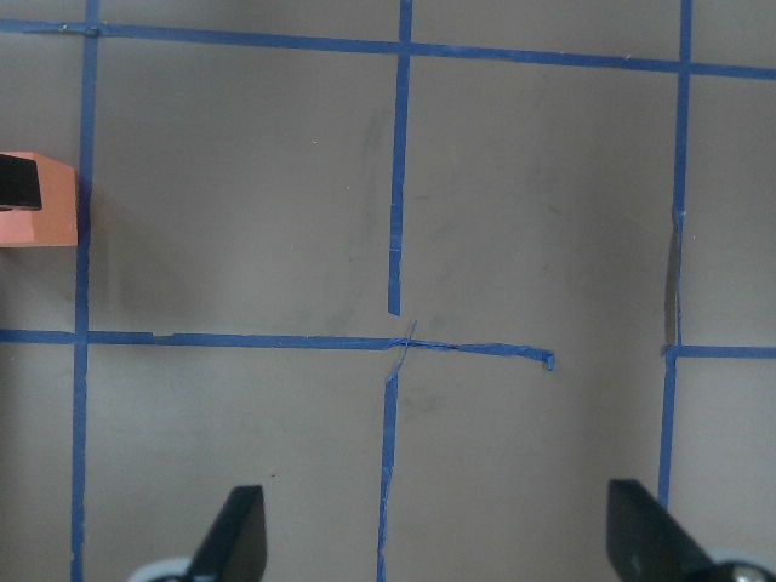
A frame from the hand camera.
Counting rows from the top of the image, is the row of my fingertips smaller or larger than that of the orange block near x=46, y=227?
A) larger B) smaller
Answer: A
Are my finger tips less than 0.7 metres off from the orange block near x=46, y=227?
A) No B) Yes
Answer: B
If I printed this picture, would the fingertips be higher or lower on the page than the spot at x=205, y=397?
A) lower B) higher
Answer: A
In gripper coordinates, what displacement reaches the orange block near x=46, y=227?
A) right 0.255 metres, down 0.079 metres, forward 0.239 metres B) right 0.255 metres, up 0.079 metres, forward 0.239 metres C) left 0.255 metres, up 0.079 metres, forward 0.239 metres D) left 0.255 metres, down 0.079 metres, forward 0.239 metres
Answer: C
